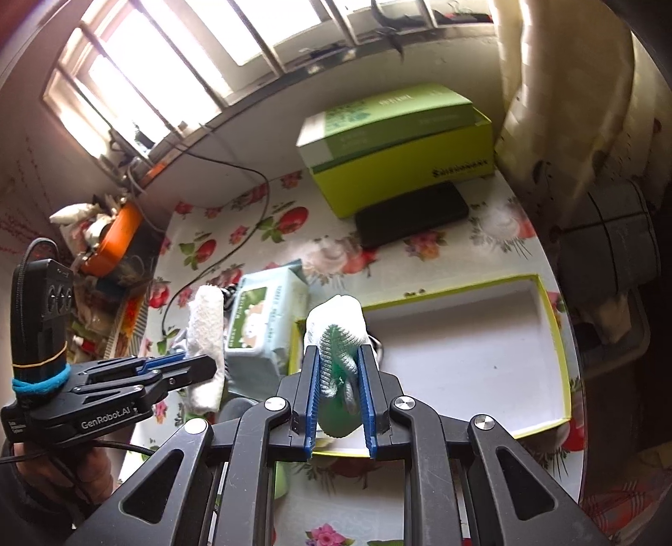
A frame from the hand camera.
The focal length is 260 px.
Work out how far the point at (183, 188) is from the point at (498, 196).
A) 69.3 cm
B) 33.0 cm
A

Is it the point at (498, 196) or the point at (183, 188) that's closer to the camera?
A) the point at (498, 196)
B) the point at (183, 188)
A

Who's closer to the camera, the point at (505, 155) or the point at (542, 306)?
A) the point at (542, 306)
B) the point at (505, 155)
A

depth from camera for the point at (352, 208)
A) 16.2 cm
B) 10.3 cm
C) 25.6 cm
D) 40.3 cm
D

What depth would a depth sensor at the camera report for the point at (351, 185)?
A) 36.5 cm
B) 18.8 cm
A

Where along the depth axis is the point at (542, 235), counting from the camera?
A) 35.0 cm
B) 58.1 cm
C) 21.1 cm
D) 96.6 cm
A

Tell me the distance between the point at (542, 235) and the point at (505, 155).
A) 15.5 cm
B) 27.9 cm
A

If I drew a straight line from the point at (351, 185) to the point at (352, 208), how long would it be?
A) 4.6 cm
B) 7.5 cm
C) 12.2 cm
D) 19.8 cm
A

